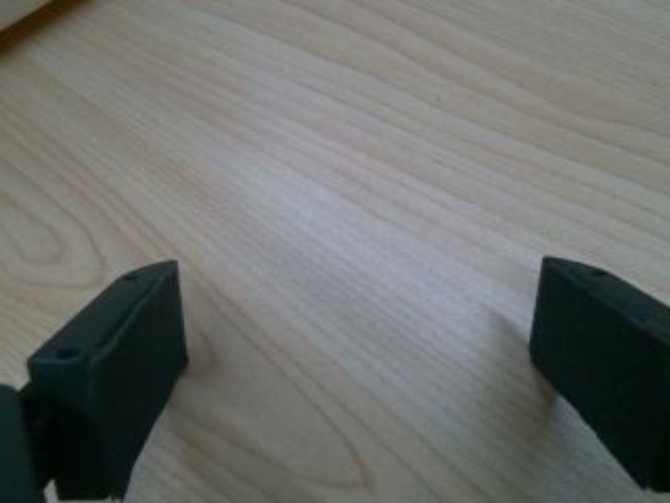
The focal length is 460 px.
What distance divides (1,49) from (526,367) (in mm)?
194

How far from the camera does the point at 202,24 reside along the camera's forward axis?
0.533 ft

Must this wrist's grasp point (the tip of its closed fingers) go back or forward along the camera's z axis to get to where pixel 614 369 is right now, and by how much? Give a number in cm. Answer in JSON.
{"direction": "back", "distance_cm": 4.3}

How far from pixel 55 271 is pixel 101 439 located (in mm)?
73

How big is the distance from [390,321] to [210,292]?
0.148 feet

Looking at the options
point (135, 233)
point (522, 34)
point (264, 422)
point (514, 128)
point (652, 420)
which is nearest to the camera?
point (652, 420)

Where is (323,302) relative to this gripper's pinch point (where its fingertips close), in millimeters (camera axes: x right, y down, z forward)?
(-8, 6, 0)

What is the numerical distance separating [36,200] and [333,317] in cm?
9.0

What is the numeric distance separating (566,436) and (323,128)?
102 millimetres

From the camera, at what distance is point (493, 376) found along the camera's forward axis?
10.6cm

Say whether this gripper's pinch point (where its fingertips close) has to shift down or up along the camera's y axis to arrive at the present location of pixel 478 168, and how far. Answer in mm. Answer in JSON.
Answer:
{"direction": "up", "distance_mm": 30}

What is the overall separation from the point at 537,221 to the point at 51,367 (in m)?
0.12

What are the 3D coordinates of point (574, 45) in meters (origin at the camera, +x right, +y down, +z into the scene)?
(0.084, -0.072, 0.161)

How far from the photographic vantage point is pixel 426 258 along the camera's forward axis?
119 millimetres

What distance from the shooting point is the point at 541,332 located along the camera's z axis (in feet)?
0.30

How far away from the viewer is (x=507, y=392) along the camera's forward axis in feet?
0.34

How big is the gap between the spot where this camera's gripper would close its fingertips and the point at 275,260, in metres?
0.02

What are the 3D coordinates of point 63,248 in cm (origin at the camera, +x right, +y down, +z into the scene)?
(-7.2, -0.1, 11.8)

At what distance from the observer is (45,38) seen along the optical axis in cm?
15.7

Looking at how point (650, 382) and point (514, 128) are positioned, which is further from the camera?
point (514, 128)

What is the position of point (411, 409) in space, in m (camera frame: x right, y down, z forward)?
(0.017, 0.035, 0.101)

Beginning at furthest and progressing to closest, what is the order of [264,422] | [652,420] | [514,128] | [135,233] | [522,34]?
[522,34], [514,128], [135,233], [264,422], [652,420]

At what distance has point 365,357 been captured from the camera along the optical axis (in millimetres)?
107

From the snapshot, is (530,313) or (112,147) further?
(112,147)

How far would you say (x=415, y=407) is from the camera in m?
0.10

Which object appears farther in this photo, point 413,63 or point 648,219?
point 413,63

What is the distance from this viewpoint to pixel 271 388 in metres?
0.10
